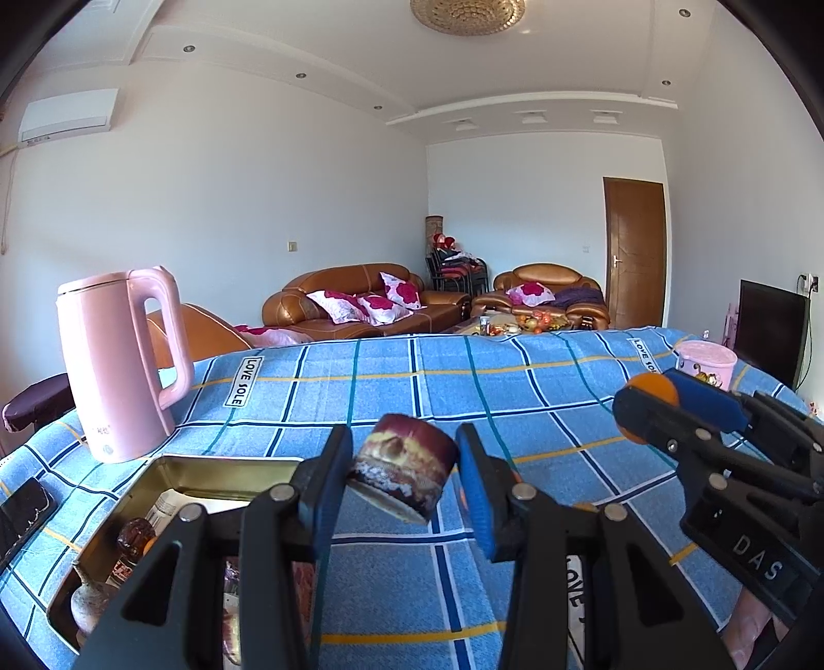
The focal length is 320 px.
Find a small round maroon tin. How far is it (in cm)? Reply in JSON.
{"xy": [401, 468], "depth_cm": 9.5}
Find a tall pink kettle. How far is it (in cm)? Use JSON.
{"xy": [138, 417], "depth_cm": 26.6}
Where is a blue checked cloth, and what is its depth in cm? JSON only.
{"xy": [405, 596], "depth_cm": 14.5}
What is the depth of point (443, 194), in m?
4.263
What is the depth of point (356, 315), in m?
2.322
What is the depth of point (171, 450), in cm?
27.9
